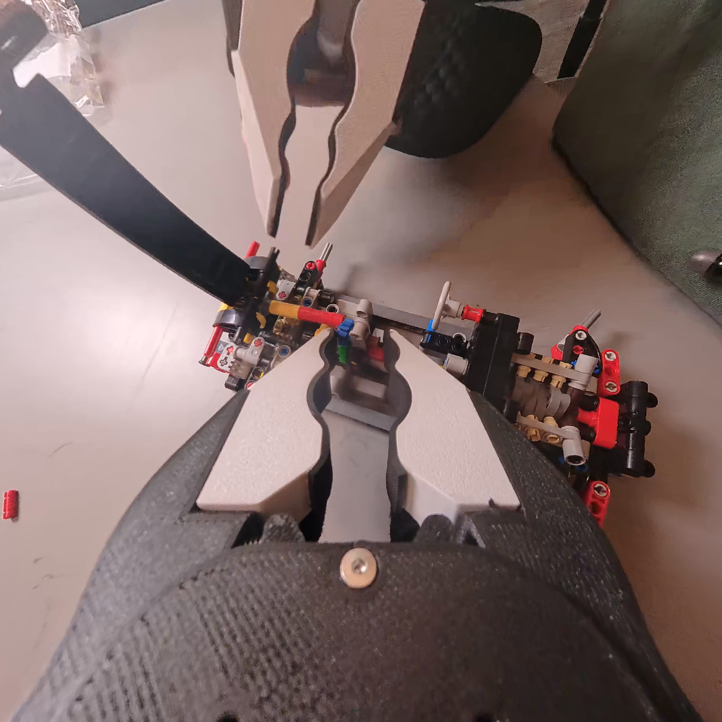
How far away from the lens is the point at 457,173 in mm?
236

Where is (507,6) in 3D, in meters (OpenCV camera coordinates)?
(0.691, -1.665, 1.425)

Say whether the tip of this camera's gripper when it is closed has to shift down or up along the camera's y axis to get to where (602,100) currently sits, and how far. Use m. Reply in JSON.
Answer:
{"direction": "up", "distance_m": 0.145}

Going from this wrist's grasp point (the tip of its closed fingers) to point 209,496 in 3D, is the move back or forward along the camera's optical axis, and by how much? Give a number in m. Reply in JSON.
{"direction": "back", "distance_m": 0.088}

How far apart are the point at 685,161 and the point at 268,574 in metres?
0.252

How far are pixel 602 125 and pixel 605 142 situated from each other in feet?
0.034

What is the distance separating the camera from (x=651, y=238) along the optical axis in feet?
0.597

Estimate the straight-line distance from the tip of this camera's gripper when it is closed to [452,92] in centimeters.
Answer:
22.8

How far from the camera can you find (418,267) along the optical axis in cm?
21.0

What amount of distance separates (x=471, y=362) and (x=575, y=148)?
19.6 cm

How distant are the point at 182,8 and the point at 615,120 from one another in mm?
495

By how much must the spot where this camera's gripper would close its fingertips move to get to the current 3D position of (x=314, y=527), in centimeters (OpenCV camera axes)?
(-2.5, 10.2, 0.7)

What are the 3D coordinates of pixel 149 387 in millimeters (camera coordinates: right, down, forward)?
(-137, 17, 196)

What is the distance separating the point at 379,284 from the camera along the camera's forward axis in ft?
0.684

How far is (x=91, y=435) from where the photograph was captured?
188 mm

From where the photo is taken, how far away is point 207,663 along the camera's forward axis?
0.041 meters

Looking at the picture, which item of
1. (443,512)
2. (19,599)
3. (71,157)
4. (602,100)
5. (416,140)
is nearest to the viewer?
(443,512)

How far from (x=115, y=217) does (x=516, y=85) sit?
1.029 ft

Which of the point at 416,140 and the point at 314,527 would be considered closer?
the point at 314,527

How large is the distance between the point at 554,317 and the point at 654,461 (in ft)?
0.297

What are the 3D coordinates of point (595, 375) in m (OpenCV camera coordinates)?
(0.117, 0.007, 0.151)

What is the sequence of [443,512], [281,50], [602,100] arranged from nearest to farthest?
[443,512]
[281,50]
[602,100]

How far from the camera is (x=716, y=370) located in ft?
0.554

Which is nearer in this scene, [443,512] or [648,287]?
[443,512]

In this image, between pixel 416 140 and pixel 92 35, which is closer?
pixel 416 140

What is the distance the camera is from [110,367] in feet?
0.668

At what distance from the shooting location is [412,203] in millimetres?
230
